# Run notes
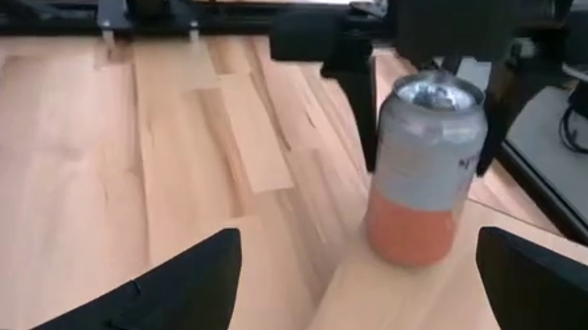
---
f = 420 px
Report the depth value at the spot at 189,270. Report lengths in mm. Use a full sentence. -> The camera depth at the spot at 189,270 is 80 mm.
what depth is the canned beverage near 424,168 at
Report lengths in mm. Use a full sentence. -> The canned beverage near 424,168 sits 242 mm from the camera.
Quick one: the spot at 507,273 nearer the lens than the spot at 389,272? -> Yes.
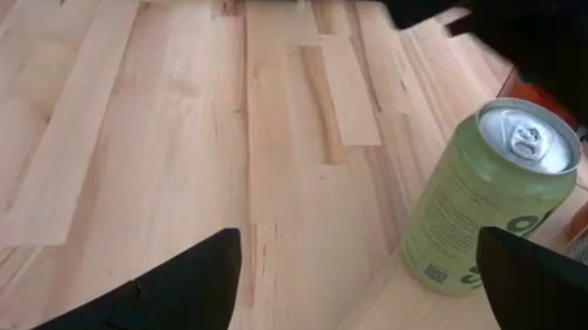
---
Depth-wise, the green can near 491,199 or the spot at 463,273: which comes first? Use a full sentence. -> For the green can near 491,199 versus the spot at 463,273, closer to the camera is the green can near 491,199.
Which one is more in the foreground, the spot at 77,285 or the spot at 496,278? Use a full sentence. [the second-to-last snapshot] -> In the comparison between the spot at 77,285 and the spot at 496,278, the closer to the camera is the spot at 496,278.
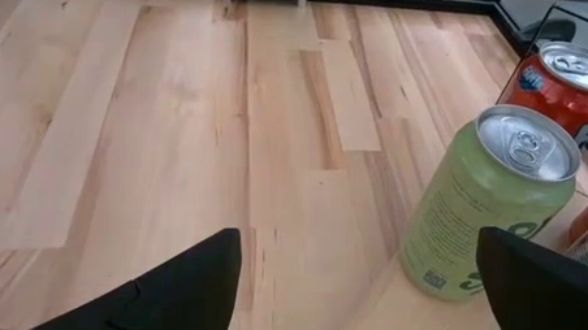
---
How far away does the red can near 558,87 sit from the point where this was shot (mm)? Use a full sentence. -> From where the picture was taken, the red can near 558,87 is about 253 mm away.
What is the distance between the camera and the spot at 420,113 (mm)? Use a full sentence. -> From where the picture was taken, the spot at 420,113 is about 482 mm away.
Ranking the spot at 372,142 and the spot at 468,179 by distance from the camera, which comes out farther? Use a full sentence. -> Between the spot at 372,142 and the spot at 468,179, the more distant from the lens is the spot at 372,142.
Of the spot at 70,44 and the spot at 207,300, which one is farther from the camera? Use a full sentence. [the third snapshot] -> Out of the spot at 207,300 and the spot at 70,44, the one further from the camera is the spot at 70,44.
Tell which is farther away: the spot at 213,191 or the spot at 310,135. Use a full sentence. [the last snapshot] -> Of the spot at 213,191 and the spot at 310,135, the more remote from the camera is the spot at 310,135.
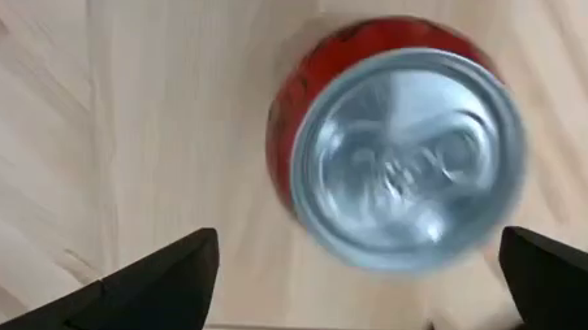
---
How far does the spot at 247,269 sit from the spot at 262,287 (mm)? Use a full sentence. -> Measured in 3D, the distance from the spot at 262,287 to the spot at 247,269 is 15 mm.
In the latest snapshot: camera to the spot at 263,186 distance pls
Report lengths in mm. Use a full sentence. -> The camera is separated from the spot at 263,186 by 227 mm.
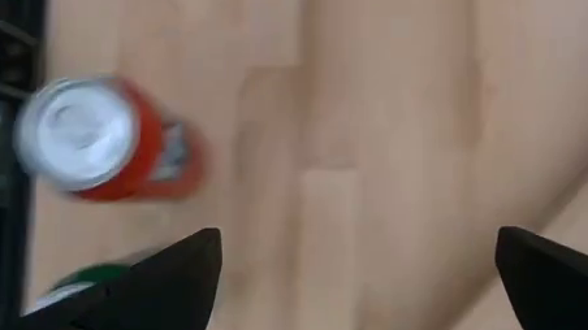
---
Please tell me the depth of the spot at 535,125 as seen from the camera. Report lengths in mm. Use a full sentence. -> From the viewpoint of this photo, the spot at 535,125 is 312 mm away.
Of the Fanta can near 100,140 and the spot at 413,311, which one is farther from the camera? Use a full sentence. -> Comparing the spot at 413,311 with the Fanta can near 100,140, the object at greater depth is the spot at 413,311.
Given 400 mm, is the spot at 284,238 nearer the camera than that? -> Yes.
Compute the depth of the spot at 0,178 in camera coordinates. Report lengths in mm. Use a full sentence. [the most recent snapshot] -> The z-distance from the camera to the spot at 0,178 is 327 mm.
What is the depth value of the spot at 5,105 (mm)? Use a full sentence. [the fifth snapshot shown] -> By my estimate, the spot at 5,105 is 318 mm from the camera.
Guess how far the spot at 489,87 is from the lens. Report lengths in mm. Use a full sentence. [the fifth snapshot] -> The spot at 489,87 is at a depth of 317 mm.
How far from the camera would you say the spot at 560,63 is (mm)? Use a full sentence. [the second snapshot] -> Measured from the camera, the spot at 560,63 is 131 mm away.
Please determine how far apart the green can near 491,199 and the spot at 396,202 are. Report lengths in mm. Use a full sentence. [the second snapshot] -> The straight-line distance between the green can near 491,199 and the spot at 396,202 is 187 mm.
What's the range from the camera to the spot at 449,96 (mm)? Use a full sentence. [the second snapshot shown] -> The z-distance from the camera to the spot at 449,96 is 502 mm.
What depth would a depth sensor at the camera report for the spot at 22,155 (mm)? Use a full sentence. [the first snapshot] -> Seen from the camera, the spot at 22,155 lies at a depth of 403 mm.
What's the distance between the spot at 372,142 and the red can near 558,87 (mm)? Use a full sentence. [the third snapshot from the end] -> The distance separating the spot at 372,142 and the red can near 558,87 is roughly 207 mm.
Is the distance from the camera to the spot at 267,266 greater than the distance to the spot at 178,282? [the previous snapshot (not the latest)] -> Yes.
